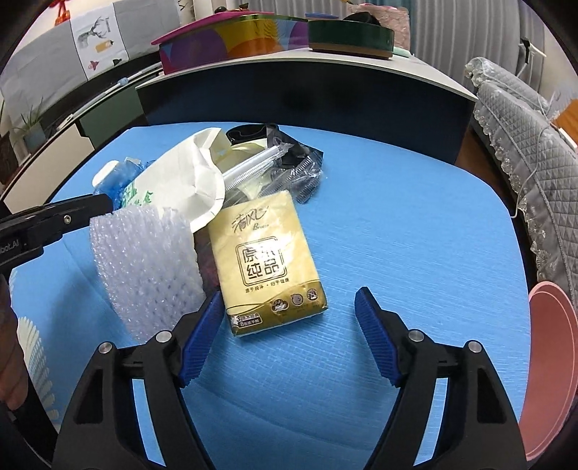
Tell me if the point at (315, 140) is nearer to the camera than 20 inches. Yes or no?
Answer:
yes
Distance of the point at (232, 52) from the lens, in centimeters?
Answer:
It's roughly 24.3 centimeters from the lens.
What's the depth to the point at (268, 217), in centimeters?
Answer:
The camera is 12.0 centimeters from the point at (268, 217).
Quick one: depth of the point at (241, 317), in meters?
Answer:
I'd estimate 0.105 meters.
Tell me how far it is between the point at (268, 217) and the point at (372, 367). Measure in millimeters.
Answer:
I get 104 millimeters.
